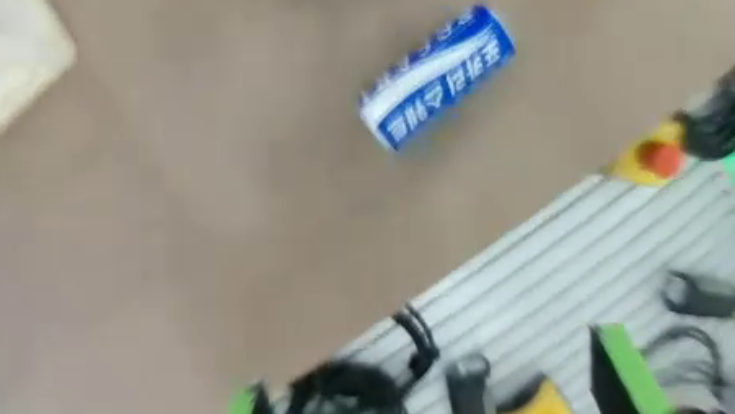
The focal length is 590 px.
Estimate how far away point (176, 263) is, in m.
0.500
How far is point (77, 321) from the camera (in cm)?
49.9
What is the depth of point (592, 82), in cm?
51.6
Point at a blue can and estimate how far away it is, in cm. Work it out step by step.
Position in the image: (473, 44)
Endpoints: (369, 129), (500, 23)
Size in the image = √((500 − 369)² + (129 − 23)²) = 169 px
Actual size ≈ 13.5 cm
Distance from the camera = focal length × actual size ÷ size in the image = 590 × 13.5 ÷ 169 = 47.1 cm
